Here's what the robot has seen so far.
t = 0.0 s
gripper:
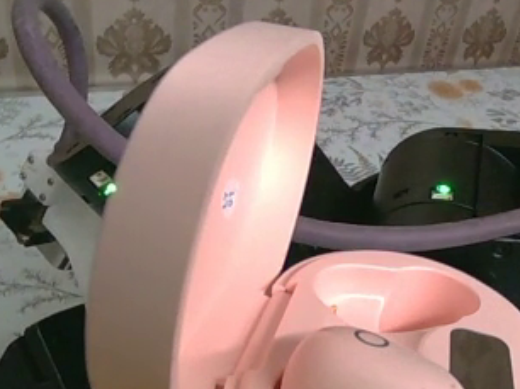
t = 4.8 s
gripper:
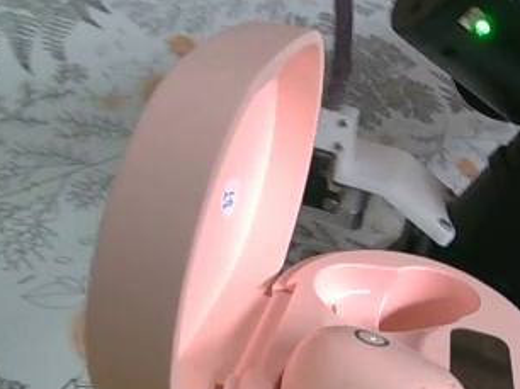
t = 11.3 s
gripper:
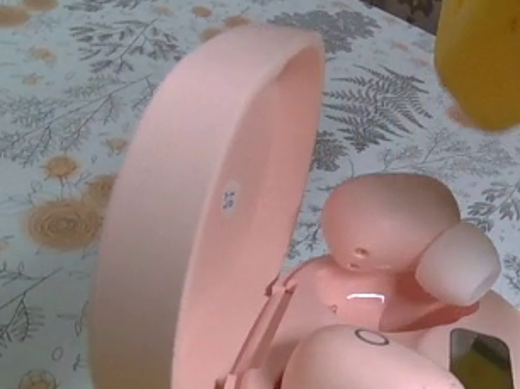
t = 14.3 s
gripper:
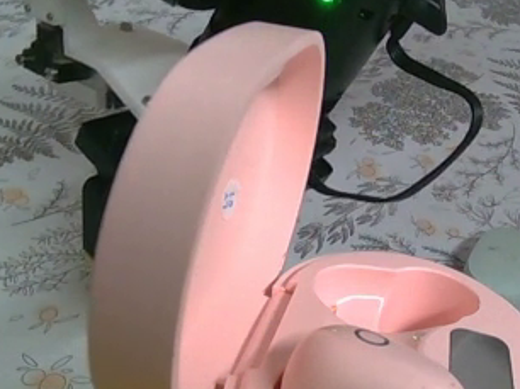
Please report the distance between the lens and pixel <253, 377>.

Looks like 7 centimetres.

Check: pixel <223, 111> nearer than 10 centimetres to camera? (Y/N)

Y

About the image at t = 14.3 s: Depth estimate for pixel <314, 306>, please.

9 centimetres or so.

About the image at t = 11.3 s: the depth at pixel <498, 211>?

I'd estimate 49 centimetres.

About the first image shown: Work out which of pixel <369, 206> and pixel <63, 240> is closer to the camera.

Pixel <369, 206> is nearer.

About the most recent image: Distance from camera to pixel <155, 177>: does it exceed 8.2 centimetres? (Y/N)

N

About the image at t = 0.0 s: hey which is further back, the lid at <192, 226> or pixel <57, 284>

Pixel <57, 284> sits farther back.

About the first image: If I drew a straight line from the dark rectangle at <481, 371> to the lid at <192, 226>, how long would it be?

Around 4 centimetres.

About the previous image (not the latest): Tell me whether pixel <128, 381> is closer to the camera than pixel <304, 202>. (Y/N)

Y

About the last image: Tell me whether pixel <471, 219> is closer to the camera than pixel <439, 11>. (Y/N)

N

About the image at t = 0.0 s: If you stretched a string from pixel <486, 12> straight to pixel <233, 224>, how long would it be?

Around 78 centimetres.

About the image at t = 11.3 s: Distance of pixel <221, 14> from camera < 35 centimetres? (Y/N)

N

